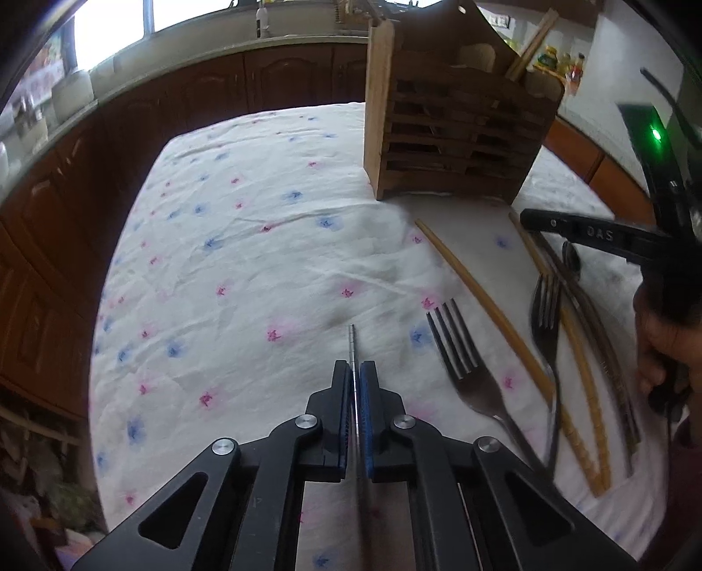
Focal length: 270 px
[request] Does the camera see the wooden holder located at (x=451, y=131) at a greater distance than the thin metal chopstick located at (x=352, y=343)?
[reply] Yes
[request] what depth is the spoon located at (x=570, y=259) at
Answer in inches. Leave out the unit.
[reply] 7.9
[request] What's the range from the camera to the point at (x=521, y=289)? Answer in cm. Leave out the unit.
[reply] 18.6
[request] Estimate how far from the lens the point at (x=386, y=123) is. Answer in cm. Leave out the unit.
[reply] 16.9
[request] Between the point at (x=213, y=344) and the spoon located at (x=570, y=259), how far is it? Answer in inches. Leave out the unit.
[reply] 12.0
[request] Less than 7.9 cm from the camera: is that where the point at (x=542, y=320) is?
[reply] No
